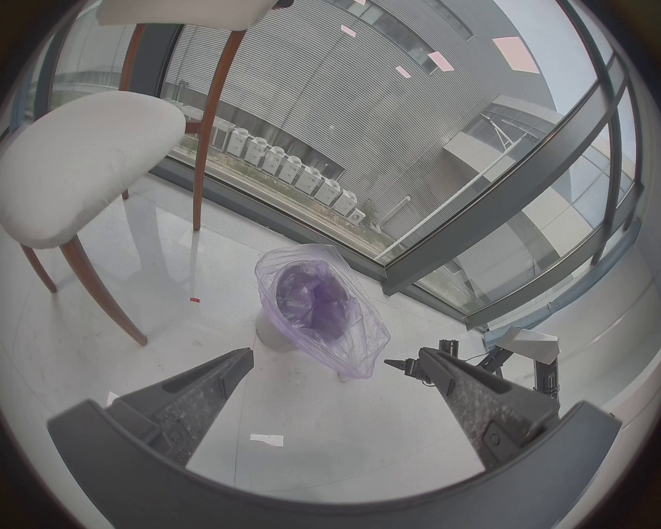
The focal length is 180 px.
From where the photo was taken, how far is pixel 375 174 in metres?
0.647

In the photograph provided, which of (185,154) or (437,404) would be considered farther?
(437,404)

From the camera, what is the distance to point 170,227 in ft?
1.638

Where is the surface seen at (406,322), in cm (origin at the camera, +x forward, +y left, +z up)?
(101.2, -46.0, -34.9)

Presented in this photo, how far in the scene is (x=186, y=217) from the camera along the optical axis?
0.555 m

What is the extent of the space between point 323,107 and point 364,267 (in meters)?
0.753

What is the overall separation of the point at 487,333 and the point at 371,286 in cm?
232.0

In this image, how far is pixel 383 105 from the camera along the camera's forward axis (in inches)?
17.93

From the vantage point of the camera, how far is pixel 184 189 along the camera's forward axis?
599 millimetres

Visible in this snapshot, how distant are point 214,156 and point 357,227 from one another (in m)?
0.704

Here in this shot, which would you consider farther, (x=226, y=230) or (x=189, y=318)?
(x=226, y=230)

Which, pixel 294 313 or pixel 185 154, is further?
pixel 185 154

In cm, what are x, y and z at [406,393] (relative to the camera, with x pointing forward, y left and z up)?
(71.1, -36.9, -62.1)

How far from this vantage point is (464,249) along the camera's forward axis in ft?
2.352

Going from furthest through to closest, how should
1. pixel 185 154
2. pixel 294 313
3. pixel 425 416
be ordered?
pixel 425 416 → pixel 185 154 → pixel 294 313

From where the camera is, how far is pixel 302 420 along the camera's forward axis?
1.438 feet

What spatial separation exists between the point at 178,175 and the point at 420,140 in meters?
0.959

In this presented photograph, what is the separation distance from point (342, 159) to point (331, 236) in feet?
1.257

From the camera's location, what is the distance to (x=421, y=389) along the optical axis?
2.560 ft

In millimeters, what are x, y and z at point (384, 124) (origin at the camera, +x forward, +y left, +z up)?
(503, -184, 480)

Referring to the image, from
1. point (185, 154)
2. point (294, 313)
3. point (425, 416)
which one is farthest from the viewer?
point (425, 416)

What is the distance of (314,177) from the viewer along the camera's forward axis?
0.664 m

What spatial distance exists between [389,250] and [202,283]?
879mm
